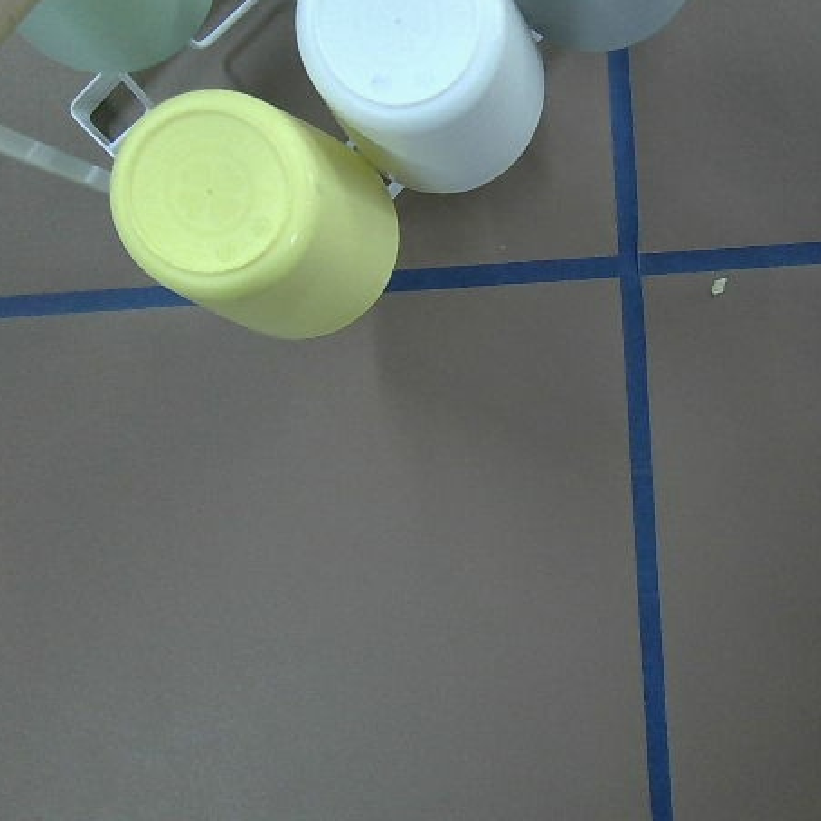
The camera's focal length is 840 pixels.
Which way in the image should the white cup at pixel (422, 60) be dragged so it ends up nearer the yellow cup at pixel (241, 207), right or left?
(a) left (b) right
a

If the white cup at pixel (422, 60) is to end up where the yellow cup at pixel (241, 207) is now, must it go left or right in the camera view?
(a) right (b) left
b

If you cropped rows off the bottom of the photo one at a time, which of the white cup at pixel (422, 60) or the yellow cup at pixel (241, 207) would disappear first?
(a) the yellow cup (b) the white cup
a

